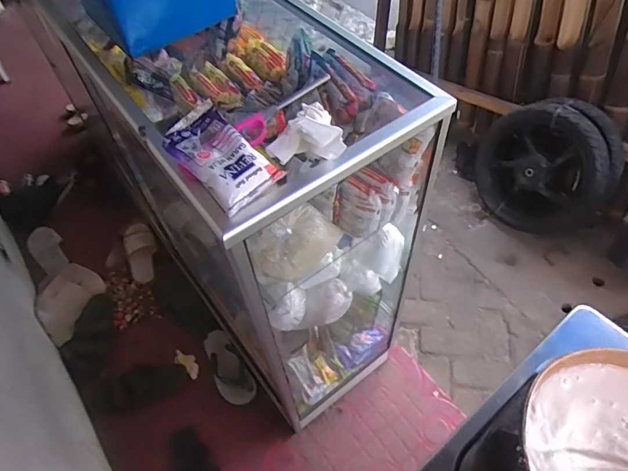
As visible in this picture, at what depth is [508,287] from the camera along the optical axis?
156.7 centimetres

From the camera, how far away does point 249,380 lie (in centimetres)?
130.2

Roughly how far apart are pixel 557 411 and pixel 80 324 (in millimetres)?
1375

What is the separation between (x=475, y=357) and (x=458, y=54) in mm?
1221

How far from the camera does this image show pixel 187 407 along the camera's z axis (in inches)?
50.51

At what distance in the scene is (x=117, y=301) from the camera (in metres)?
1.48

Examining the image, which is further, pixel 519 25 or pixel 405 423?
pixel 519 25

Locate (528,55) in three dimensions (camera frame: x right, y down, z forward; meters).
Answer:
(0.789, -0.662, 1.629)

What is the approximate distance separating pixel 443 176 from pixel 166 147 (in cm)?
153.4

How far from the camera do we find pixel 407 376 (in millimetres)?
1307

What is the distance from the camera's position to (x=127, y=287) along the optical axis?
1.51 meters

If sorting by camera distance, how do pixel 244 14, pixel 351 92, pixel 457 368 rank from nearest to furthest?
pixel 351 92 < pixel 244 14 < pixel 457 368

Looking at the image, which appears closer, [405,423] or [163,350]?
[405,423]

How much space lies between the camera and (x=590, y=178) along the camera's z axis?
140.9cm

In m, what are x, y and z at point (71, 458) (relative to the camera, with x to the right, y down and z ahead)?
(-0.549, 0.504, 1.001)

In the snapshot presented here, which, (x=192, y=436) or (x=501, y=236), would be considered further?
(x=501, y=236)

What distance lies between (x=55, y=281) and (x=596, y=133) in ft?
5.92

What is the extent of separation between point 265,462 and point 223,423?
0.16m

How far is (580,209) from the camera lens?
4.889 ft

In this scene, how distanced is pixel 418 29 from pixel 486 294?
1.17 meters

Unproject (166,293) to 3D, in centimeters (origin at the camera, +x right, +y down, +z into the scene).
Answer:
(-50.0, 19.7, 149.7)

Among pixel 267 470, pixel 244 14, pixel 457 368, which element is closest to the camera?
pixel 244 14

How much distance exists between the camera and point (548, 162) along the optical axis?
1.50m
